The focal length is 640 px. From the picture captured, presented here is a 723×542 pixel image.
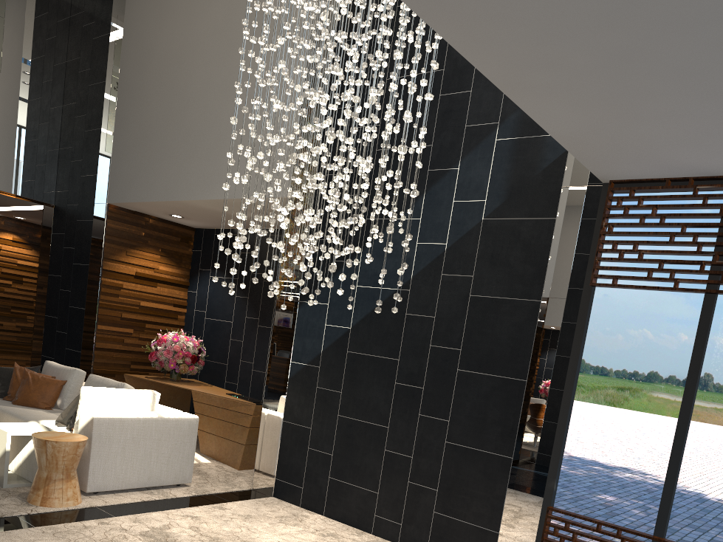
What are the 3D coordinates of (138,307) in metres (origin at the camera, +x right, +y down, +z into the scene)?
(-2.95, 0.48, 8.58)

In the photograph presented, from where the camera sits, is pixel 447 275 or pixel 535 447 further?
pixel 447 275

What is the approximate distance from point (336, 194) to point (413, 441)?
2.12 meters

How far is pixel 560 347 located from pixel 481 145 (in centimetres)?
163

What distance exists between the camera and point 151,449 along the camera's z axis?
5370 mm

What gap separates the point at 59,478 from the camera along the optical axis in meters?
4.60

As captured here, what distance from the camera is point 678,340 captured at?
3864mm

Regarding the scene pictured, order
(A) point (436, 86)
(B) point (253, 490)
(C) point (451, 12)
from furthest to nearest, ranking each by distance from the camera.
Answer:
(B) point (253, 490) > (A) point (436, 86) > (C) point (451, 12)

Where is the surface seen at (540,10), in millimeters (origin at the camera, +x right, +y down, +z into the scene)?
(629, -886, 2520)

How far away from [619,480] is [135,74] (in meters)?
7.05

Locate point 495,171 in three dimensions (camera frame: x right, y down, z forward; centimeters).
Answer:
(97, -69, 491)

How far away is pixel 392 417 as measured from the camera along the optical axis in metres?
5.06

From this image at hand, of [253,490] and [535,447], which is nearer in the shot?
[535,447]

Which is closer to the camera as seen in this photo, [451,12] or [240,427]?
[451,12]

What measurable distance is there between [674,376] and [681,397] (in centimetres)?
14

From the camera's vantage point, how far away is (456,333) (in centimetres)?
485

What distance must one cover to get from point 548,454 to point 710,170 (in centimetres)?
194

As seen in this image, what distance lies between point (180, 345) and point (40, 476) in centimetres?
342

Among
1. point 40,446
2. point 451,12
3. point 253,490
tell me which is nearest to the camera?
point 451,12

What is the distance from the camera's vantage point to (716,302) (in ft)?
12.4

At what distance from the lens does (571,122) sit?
11.3 feet

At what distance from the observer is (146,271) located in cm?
868

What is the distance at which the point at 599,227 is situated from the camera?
14.0 ft
